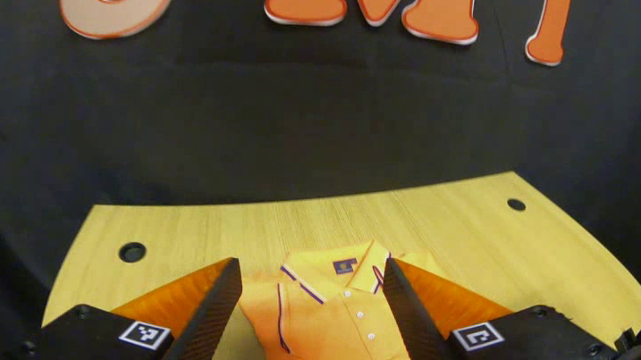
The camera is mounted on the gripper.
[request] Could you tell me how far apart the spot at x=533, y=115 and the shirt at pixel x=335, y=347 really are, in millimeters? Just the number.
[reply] 777
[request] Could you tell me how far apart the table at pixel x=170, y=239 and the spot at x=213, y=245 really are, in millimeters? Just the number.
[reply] 88
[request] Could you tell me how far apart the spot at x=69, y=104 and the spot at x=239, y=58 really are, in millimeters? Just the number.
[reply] 380
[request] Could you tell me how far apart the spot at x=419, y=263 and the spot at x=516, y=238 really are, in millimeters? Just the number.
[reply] 267
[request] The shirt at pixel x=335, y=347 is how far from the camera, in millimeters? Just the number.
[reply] 327
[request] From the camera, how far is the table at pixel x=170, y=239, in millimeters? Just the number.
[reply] 484
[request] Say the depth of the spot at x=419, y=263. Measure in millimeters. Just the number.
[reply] 461
